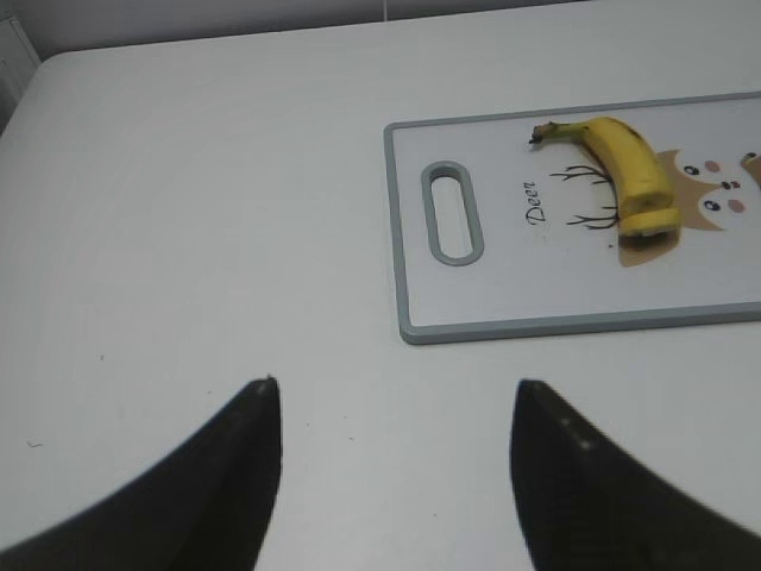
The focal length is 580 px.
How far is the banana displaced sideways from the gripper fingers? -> 6.9 in right
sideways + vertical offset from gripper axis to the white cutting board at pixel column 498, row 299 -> 3.0 in right; 3.5 in down
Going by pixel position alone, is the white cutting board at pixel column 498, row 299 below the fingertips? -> No
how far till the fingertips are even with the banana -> Around 13.2 in
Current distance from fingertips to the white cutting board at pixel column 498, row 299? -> Around 11.7 in
